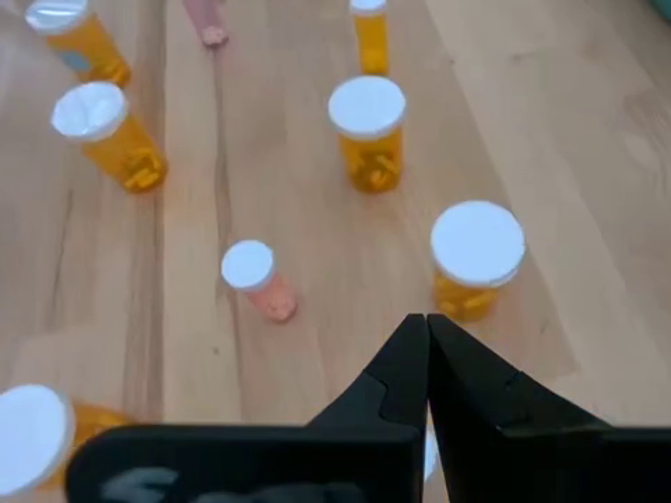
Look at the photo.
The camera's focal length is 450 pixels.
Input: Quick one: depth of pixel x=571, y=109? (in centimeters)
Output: The depth is 31.9 cm.
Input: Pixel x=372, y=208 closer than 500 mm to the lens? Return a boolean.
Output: true
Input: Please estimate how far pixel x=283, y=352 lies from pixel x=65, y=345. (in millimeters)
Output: Best guess: 139 mm.
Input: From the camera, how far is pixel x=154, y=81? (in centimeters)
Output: Pixel x=154, y=81 sits about 40.0 cm away.
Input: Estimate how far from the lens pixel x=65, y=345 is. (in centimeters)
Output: That's 29.7 cm.
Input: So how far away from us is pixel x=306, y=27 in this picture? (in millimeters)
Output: About 404 mm.
